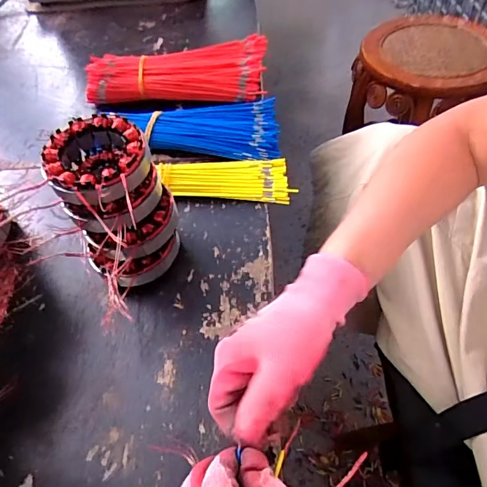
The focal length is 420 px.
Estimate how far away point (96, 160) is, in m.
0.34
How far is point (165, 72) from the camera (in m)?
0.56
